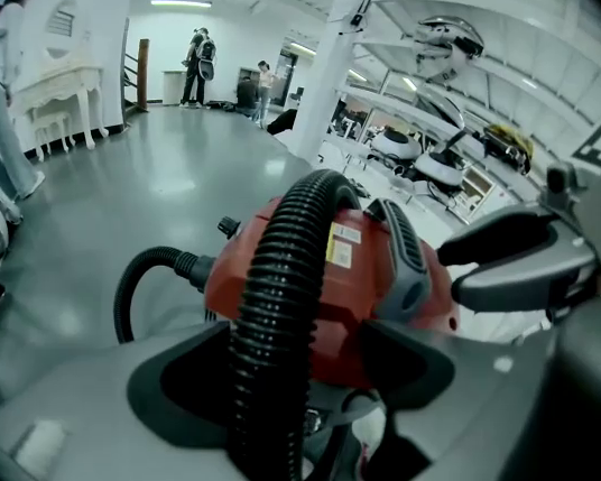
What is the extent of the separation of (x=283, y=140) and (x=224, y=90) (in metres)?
2.983

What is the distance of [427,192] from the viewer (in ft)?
2.588

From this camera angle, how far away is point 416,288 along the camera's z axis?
0.108m

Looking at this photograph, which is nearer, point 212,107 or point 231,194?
point 231,194

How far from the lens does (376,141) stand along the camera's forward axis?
1.014m

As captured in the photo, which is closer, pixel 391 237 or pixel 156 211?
pixel 391 237

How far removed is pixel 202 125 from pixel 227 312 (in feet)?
8.300

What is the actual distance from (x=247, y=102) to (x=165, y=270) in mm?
3747

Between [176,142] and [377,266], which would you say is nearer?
[377,266]

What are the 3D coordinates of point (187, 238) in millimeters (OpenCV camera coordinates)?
(-457, -8, 611)

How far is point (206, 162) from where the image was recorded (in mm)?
1073

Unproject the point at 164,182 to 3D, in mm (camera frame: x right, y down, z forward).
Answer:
(-788, -339, 790)

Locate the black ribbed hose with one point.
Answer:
[279, 276]

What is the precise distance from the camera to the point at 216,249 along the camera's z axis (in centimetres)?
62.1

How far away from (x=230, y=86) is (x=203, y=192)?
421.5cm

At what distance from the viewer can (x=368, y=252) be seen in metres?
0.167

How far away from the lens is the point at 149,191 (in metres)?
0.706

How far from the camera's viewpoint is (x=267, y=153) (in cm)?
151.2
